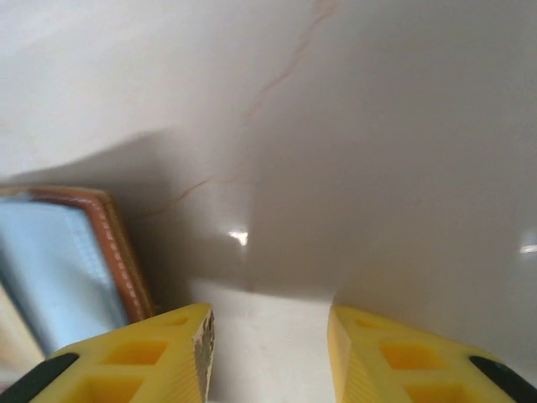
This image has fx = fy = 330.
Relative to the gripper, the brown stitched cover located at <97, 203> is on the left.
The gripper backs away from the wallet located at <73, 285> by moving to the right.
In this shot, the vertical image direction of the wallet located at <73, 285> with respect to the brown stitched cover located at <97, 203> is down.
